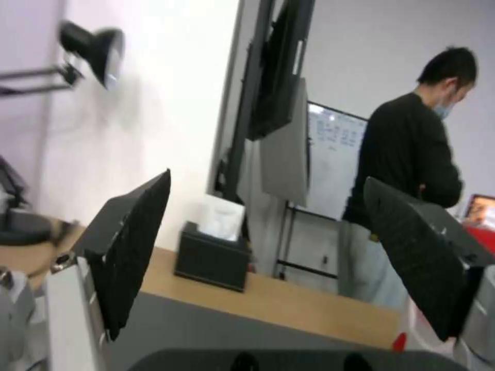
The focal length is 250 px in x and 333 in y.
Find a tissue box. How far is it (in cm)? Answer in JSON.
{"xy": [209, 259], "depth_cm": 68.7}
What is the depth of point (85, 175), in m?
0.81
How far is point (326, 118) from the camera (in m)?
2.78
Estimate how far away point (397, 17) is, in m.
2.91
